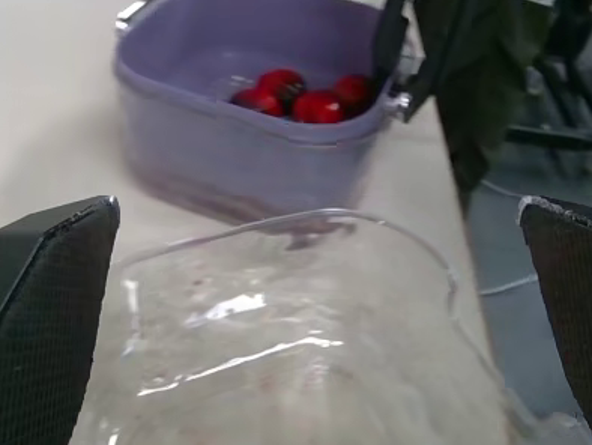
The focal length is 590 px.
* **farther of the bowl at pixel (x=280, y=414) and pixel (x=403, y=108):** pixel (x=403, y=108)
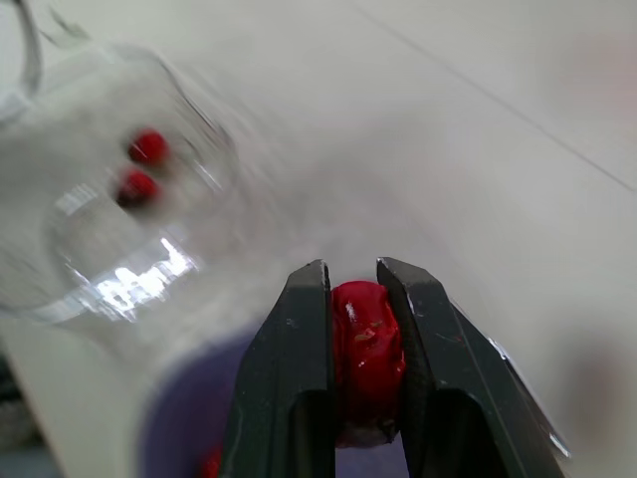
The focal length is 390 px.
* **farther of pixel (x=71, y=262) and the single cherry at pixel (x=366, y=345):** pixel (x=71, y=262)
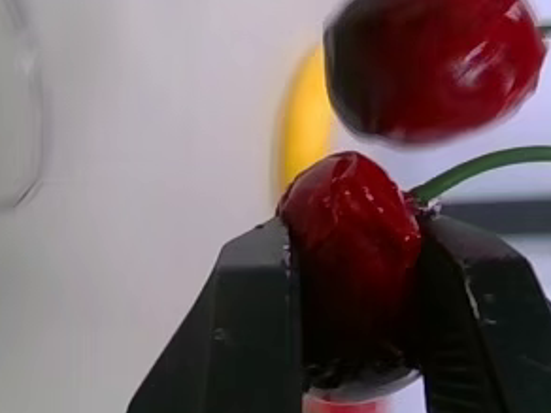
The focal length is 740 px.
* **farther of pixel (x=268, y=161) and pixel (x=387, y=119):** pixel (x=268, y=161)
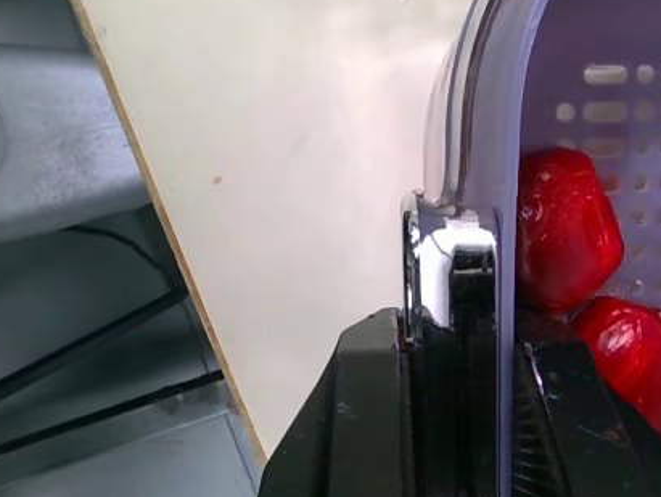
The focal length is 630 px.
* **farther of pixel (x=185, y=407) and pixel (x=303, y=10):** pixel (x=185, y=407)
